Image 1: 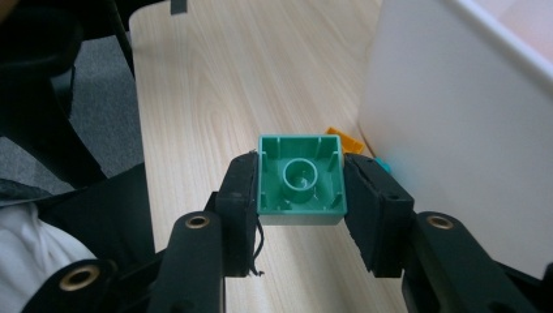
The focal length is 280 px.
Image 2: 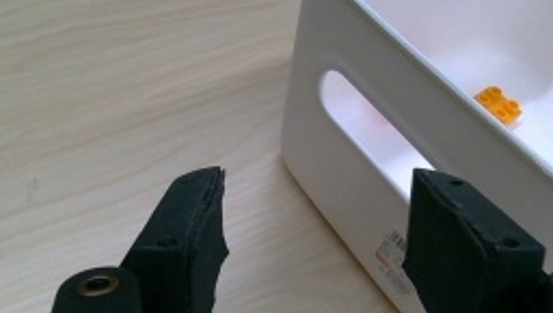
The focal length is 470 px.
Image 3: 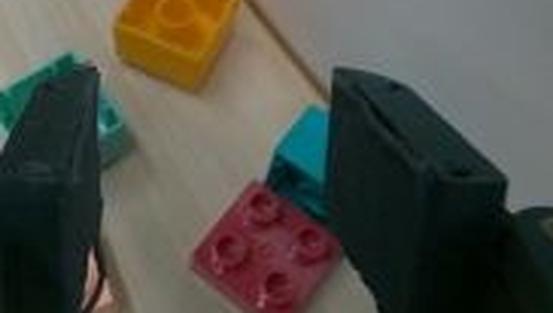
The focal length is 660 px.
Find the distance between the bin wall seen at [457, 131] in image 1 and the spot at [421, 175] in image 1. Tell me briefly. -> Estimated: 5 cm.
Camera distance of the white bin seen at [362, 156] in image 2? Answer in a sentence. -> The white bin seen at [362, 156] in image 2 sits about 22 cm away.
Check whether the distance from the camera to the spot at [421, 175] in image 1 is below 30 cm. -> Yes.
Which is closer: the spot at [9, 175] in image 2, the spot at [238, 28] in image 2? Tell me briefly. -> The spot at [9, 175] in image 2, it seems.
